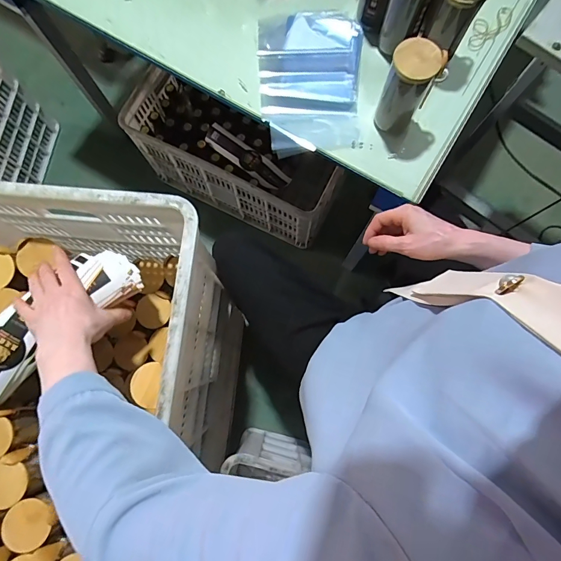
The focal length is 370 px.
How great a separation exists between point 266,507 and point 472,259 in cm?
40.6

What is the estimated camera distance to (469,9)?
0.56m

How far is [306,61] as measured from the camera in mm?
641

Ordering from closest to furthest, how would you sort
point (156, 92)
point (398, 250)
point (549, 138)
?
point (398, 250) < point (549, 138) < point (156, 92)

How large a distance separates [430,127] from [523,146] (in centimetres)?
84.9

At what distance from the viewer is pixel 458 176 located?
145.0 cm

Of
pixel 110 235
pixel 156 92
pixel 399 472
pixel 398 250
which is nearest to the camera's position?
pixel 399 472

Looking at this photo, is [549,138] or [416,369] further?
[549,138]

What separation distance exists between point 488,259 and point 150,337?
0.57 metres

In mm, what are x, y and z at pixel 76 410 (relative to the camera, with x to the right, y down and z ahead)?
(-193, 124, 347)

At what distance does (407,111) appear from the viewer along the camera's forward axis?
0.65 meters

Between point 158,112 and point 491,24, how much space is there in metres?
0.82

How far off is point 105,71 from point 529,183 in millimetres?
1538

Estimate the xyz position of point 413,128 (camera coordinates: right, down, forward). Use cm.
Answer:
(23.1, -26.1, 64.2)

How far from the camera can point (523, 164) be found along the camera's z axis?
128.3 centimetres

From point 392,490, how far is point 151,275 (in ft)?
1.99

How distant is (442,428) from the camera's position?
213mm

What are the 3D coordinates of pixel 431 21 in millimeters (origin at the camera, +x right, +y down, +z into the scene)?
(261, -445, 646)

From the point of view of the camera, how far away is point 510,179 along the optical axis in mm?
1336

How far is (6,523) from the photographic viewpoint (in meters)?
0.51

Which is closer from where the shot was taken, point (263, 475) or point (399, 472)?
point (399, 472)

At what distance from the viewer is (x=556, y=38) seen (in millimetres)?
502

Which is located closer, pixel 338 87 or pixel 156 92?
pixel 338 87
